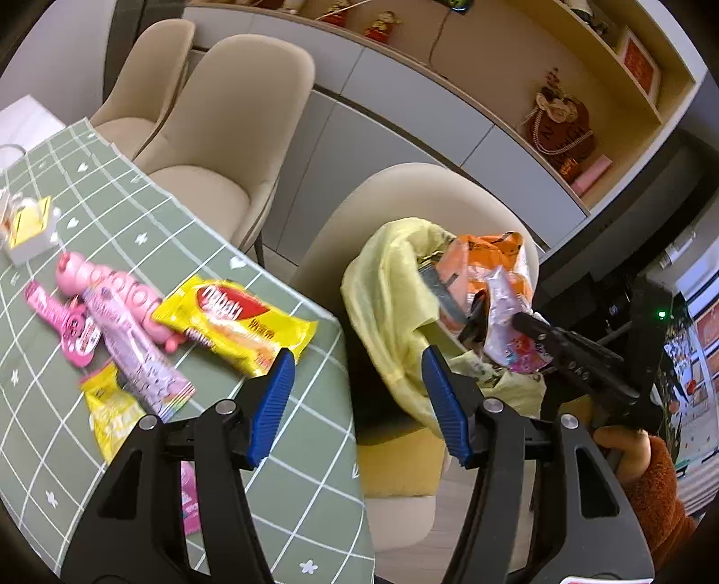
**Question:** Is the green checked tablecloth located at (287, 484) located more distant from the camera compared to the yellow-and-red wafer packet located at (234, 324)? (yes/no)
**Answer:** no

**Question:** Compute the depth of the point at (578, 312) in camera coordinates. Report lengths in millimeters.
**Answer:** about 1330 mm

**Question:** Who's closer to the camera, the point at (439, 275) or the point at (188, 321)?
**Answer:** the point at (188, 321)

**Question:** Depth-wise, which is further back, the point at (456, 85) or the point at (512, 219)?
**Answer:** the point at (456, 85)

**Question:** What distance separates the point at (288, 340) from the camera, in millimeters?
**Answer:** about 215 mm

